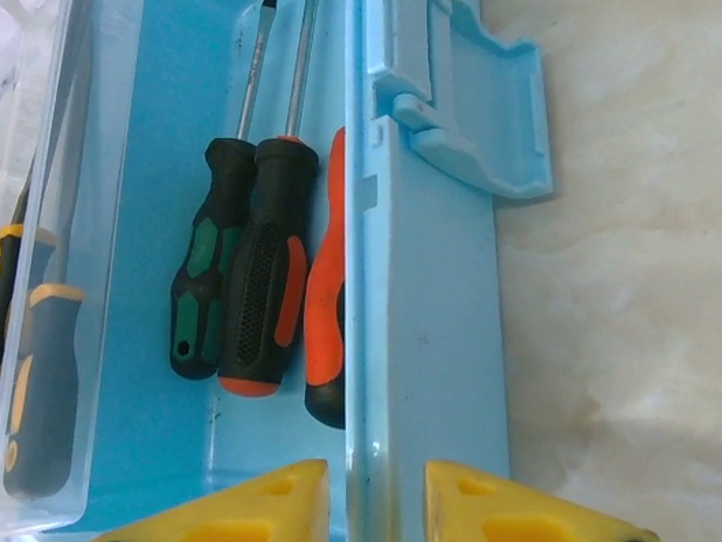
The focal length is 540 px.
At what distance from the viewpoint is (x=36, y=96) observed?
1.610 feet

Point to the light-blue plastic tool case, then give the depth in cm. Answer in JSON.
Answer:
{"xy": [428, 292], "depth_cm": 12.3}

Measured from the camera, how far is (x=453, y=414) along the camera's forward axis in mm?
125

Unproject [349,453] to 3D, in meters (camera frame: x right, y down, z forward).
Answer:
(-0.002, 0.034, 0.099)

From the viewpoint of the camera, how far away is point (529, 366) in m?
0.150

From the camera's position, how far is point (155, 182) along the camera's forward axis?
0.231 m

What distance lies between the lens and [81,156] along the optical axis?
7.50 inches

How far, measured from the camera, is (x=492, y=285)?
0.499ft

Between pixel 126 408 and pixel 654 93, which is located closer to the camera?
pixel 654 93

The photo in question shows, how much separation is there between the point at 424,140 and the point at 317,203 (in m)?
0.097

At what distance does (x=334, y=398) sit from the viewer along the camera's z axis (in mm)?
154

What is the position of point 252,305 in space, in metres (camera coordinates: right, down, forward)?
(-0.039, 0.012, 0.192)

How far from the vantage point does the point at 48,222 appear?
17.7 cm

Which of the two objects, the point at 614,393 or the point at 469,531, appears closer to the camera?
the point at 469,531

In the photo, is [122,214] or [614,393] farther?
[122,214]

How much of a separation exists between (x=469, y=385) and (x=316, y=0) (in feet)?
0.593

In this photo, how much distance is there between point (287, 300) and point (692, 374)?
0.127 meters

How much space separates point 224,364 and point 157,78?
0.438ft
